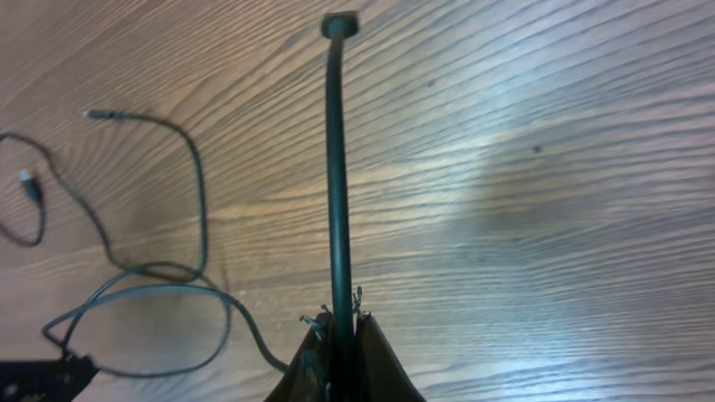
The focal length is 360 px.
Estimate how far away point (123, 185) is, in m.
0.40
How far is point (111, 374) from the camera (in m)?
0.46
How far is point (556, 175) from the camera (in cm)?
23.1
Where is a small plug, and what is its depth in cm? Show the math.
Position in the image: (30, 184)
Opposite edges: (25, 170), (38, 204)
Size in pixels = √((38 − 25)² + (204 − 170)²) = 36 px
True size ≈ 4.7 cm
Depth = focal length × true size / size in pixels = 360 × 4.7 / 36 = 47.0 cm
